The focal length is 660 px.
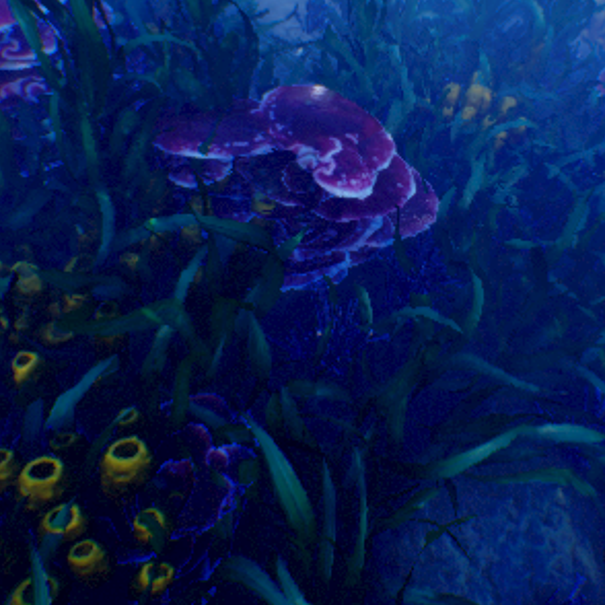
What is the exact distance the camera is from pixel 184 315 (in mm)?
3274

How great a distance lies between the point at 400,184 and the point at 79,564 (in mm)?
2663

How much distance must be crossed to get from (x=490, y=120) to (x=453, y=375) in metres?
2.58

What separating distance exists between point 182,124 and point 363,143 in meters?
1.13

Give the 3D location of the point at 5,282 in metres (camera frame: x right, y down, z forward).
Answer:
(-1.38, -0.14, 3.41)

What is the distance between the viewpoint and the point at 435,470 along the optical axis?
10.9 ft

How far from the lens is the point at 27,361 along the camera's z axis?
3.43 metres

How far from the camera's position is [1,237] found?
3.83 m

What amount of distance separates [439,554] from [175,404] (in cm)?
155

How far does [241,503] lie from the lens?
337 centimetres

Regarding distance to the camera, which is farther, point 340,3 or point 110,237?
point 340,3

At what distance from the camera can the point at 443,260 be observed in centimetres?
434

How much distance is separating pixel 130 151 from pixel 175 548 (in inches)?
78.7

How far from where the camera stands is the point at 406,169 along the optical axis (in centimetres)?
443

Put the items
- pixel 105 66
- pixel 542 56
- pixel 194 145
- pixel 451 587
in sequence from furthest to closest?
1. pixel 542 56
2. pixel 194 145
3. pixel 451 587
4. pixel 105 66

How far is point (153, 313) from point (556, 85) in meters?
4.98

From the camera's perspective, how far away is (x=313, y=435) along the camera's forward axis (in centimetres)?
379

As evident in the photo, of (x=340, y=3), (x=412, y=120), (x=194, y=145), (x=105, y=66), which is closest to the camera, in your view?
(x=105, y=66)

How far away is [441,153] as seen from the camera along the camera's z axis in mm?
5710

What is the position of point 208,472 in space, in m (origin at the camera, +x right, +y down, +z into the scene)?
(-0.39, 0.73, 3.28)

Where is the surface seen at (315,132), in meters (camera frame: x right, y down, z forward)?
(0.09, -1.08, 4.02)

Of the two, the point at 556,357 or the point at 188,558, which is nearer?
the point at 188,558

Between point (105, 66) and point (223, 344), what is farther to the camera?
point (223, 344)
